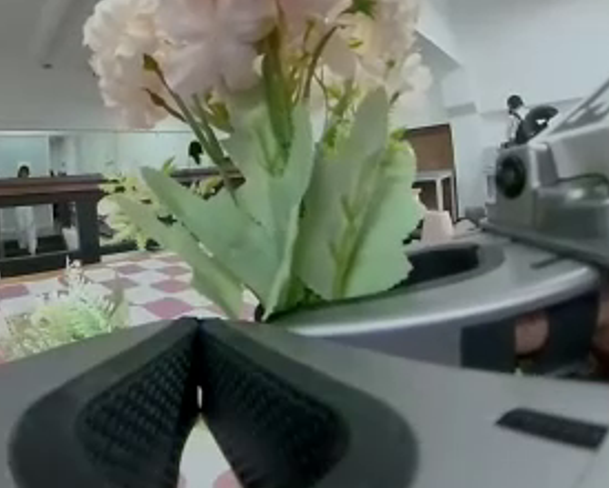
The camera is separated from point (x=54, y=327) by 24 cm.
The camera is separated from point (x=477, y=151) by 510 cm.
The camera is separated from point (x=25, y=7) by 225 cm.
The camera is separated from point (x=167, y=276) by 68 cm.
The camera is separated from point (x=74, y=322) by 24 cm.
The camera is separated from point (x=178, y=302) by 54 cm.
